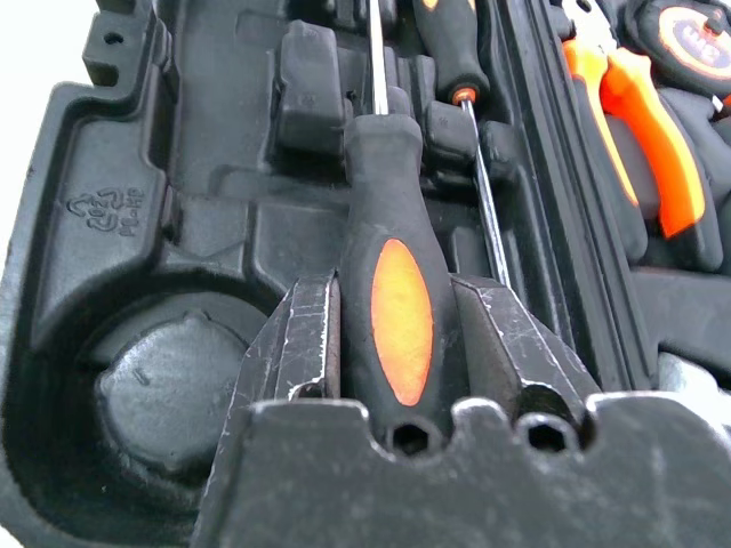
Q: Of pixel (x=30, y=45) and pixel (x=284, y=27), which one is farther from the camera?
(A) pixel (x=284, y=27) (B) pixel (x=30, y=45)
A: A
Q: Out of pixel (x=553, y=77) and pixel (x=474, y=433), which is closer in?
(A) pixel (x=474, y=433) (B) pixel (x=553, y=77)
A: A
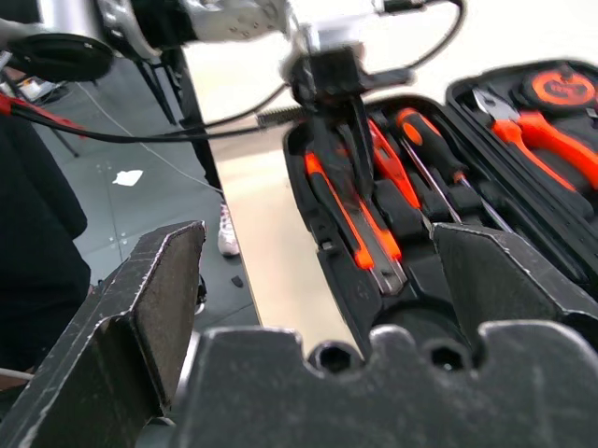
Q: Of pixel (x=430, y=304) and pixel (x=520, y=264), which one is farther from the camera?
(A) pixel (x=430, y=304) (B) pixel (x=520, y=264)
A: A
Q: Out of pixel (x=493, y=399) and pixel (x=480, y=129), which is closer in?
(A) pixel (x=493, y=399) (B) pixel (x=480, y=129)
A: A
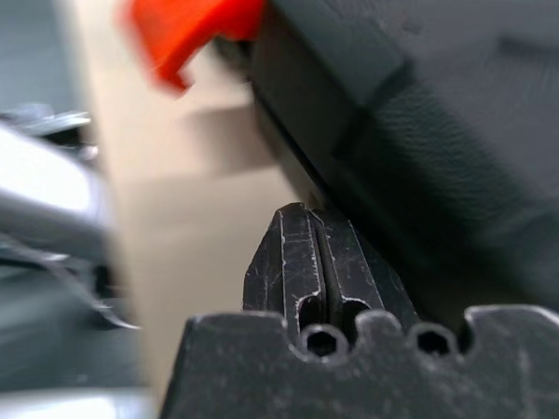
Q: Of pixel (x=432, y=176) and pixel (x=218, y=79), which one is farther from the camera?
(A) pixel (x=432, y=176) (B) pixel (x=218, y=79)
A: B
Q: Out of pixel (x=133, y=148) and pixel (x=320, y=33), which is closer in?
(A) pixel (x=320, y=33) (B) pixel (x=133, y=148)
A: A
